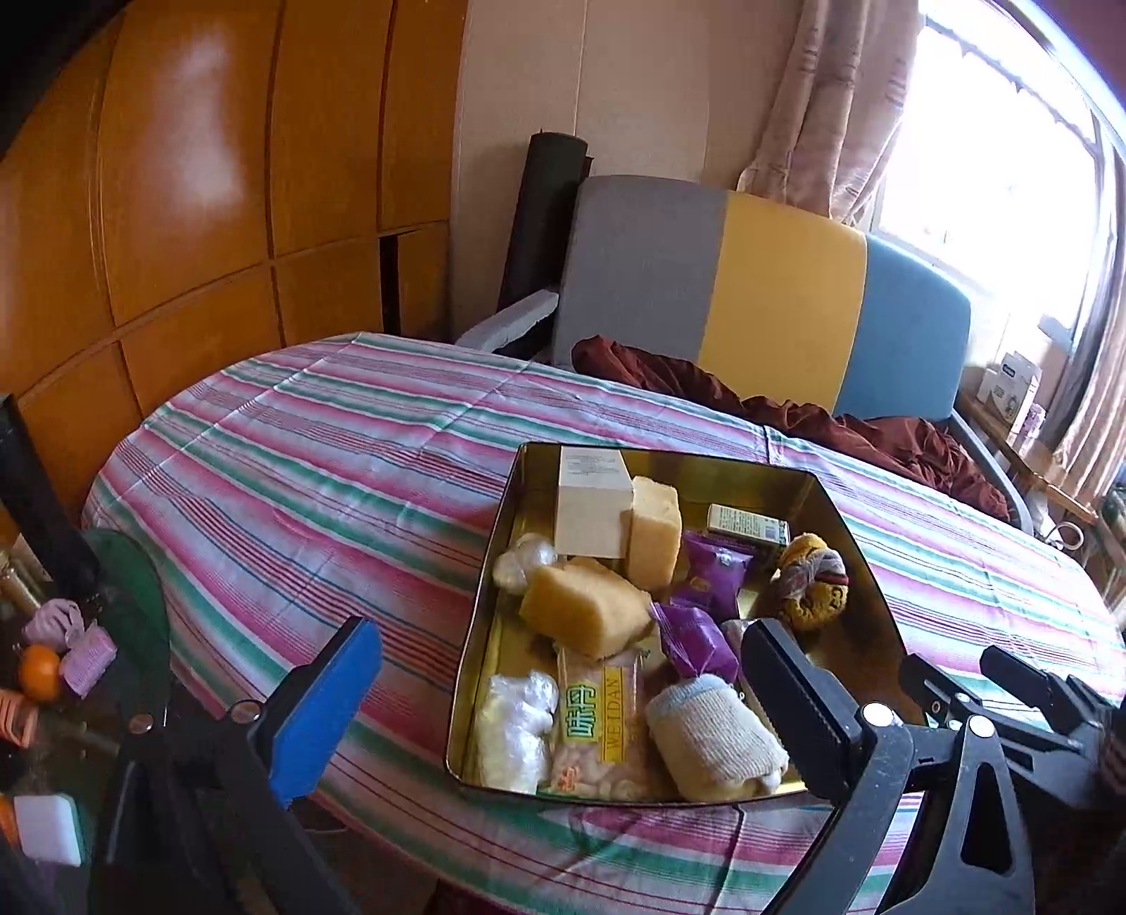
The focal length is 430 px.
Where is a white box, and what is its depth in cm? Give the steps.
Pixel: (596, 487)
Edge pixels: (556, 499), (631, 505)
Apparent size = sqrt((631 - 556)**2 + (505 - 499)**2) = 75 px
Actual size ~ 4.9 cm
Depth = focal length * actual size / apparent size = 430 * 4.9 / 75 = 28.1 cm
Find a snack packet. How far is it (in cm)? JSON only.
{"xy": [599, 751], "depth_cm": 18.7}
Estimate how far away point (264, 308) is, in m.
0.70
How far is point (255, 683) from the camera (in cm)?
21.1
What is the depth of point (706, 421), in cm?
52.1
